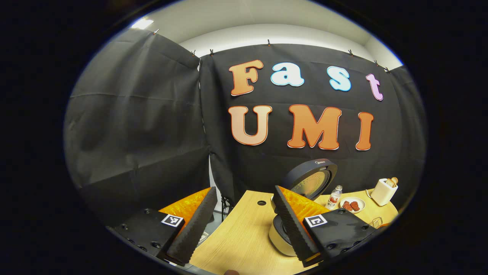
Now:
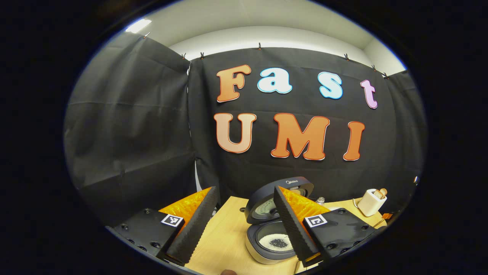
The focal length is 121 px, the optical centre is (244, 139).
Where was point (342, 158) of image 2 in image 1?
[355, 148]
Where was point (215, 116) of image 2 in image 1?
[230, 109]
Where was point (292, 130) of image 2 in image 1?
[307, 121]
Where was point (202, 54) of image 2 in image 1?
[211, 51]
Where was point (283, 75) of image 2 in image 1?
[295, 69]
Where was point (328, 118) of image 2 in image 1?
[340, 109]
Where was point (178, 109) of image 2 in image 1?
[191, 103]
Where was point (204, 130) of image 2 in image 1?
[217, 124]
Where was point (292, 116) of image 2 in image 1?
[307, 107]
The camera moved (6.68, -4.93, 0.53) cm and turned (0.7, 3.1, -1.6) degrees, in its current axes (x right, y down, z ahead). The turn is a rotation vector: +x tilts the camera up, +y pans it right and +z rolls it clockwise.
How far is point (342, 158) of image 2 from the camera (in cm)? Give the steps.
In image 1: (355, 148)
Lens distortion: too large to triangulate
Depth by eye ≈ 62.3 cm
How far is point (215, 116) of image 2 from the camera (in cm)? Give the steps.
In image 1: (230, 109)
Lens distortion: small
Corrected for the turn = (230, 109) rotated by (-0.7, -3.1, 1.6) degrees = (224, 110)
Shift in x = 224 − 215 = 9 px, too small to triangulate
Depth by eye ≈ 88.0 cm
